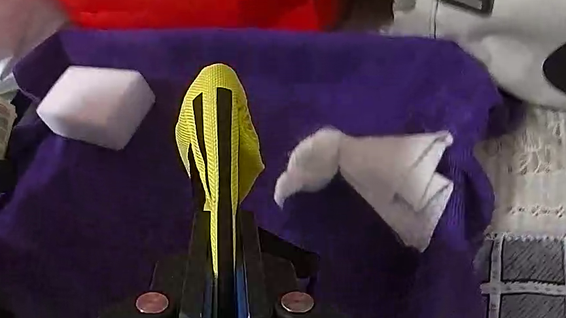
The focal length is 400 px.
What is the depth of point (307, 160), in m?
0.192
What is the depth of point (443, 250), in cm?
13.7
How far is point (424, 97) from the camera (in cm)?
18.8
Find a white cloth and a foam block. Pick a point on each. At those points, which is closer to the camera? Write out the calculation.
White cloth: pixel (392, 172), depth ≈ 16.4 cm
Foam block: pixel (93, 104), depth ≈ 26.4 cm
Compare the depths: 16.4 < 26.4
Closer: white cloth
